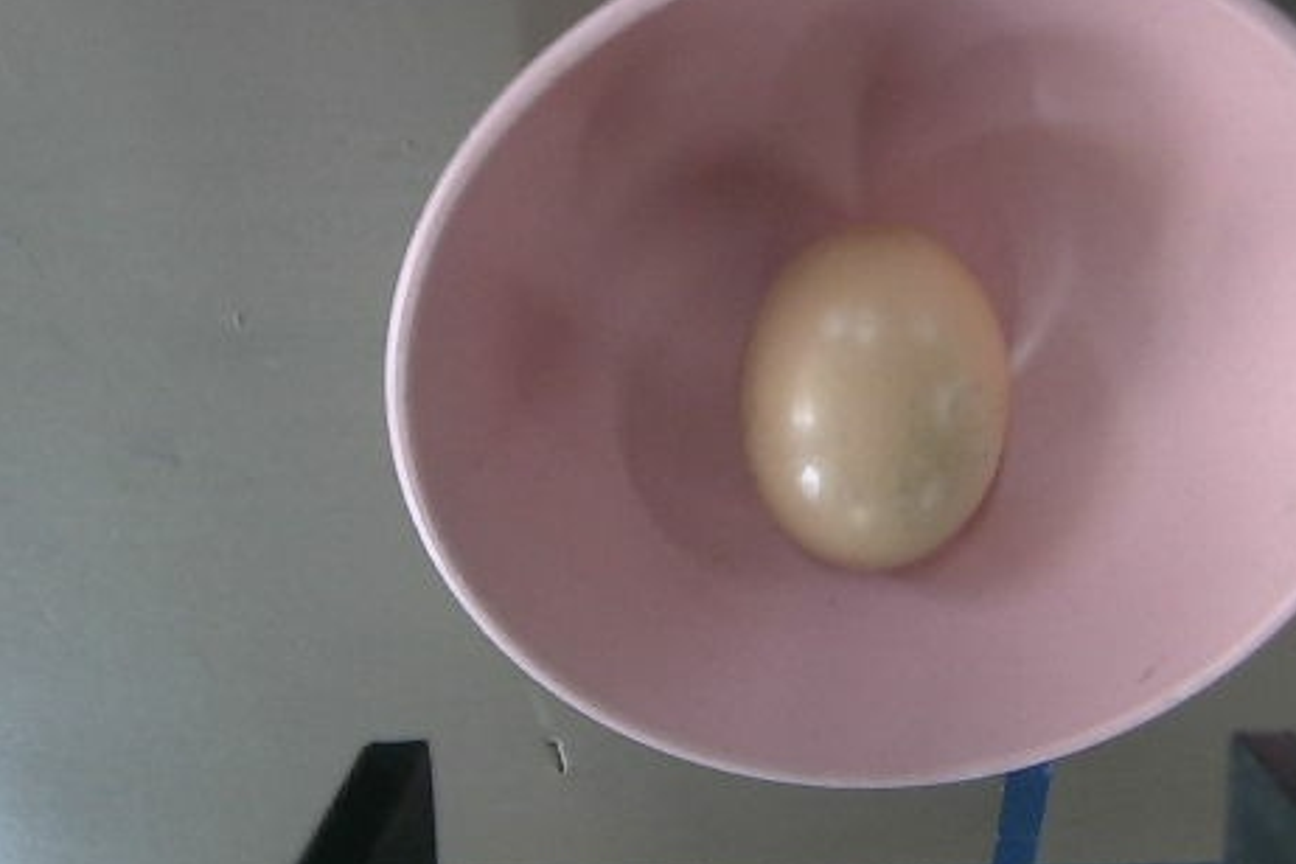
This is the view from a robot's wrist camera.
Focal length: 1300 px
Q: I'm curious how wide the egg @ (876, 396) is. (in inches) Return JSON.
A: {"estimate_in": 1.6}
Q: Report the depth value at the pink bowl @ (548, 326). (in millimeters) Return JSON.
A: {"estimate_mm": 199}
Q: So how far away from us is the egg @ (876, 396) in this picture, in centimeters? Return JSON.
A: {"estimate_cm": 19.3}
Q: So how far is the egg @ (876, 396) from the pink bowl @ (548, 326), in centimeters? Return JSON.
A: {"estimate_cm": 5.1}
